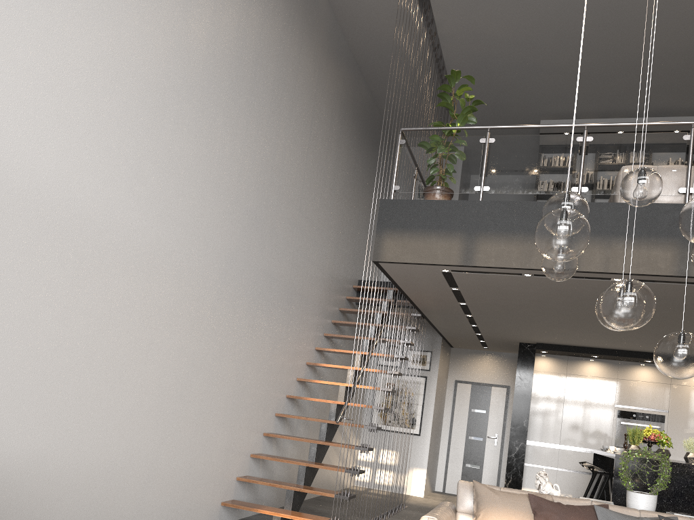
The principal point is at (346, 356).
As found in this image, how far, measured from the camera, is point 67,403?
3.68 m

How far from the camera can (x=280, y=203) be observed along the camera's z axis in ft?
20.6

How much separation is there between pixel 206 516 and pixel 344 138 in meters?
5.20

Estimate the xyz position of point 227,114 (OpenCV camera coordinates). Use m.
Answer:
(-1.03, -2.09, 5.10)

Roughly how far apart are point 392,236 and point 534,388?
16.4 ft

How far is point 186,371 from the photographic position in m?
4.89

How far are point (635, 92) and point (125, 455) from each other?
7844 millimetres

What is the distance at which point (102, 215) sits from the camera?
3807 millimetres

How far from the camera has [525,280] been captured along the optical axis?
217 inches

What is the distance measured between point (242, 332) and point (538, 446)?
18.6 ft

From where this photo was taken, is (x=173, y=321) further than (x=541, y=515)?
Yes

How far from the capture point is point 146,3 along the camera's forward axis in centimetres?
400

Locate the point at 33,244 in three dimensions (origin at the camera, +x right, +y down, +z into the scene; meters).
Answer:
(-1.75, -0.63, 3.32)

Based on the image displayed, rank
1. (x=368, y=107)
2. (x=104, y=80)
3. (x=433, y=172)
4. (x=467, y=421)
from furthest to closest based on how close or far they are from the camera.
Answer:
(x=467, y=421) > (x=368, y=107) > (x=433, y=172) > (x=104, y=80)

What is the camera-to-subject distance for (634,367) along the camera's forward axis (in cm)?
909

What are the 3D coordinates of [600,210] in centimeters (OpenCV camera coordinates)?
(212, -123, 498)

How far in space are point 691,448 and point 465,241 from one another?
10.7ft

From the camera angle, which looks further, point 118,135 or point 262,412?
point 262,412

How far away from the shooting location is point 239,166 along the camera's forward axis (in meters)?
5.38

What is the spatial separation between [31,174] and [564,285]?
4377mm

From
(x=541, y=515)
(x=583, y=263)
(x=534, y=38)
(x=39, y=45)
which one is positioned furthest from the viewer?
(x=534, y=38)

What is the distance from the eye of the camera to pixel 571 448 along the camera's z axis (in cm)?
920

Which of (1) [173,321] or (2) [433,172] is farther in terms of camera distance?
(2) [433,172]
